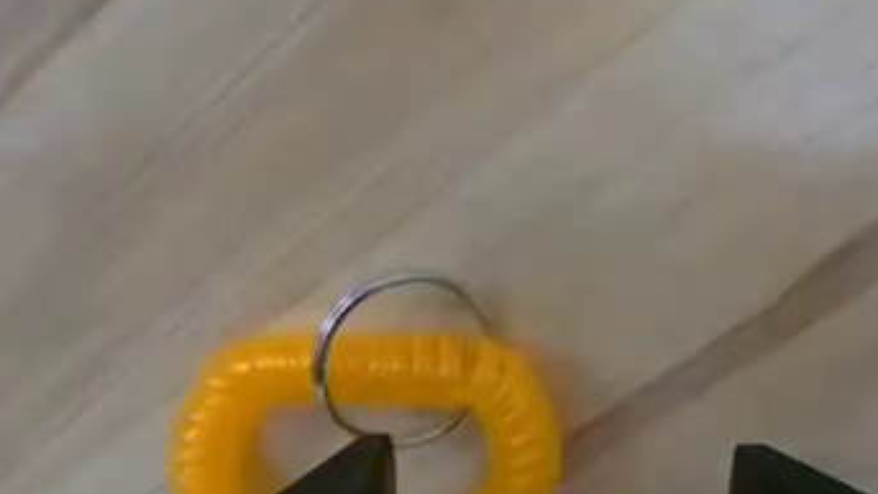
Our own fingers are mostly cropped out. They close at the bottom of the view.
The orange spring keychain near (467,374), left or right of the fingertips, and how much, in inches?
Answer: 0.6 in left, approximately.
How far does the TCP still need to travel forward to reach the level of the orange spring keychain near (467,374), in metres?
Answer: 0.021 m forward.
